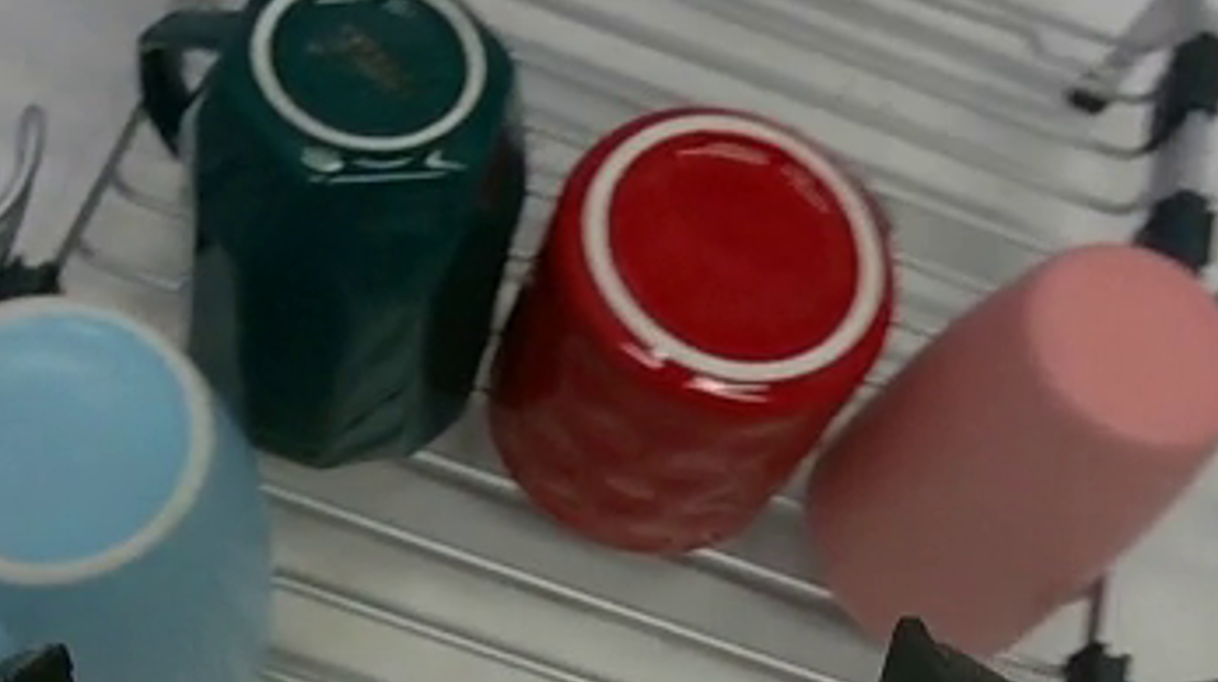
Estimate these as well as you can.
Query: If a card slides sideways across the lens and the red mug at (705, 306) is still visible after the pink cup is hidden, which side did the card come from, left or right?
(A) right
(B) left
Result: A
Query: To get the pink cup sliding toward the red mug, which side of it do I hit, left or right, camera view?
(A) right
(B) left
Result: A
